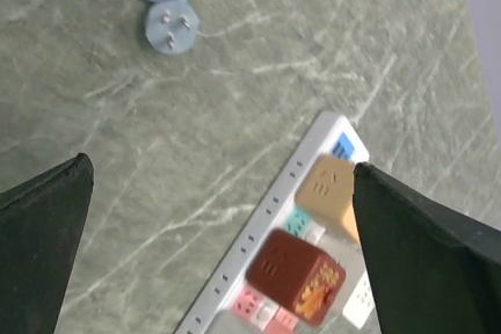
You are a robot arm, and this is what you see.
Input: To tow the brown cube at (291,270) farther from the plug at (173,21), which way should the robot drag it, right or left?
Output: right
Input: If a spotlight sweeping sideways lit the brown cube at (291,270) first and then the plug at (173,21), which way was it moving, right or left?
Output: left
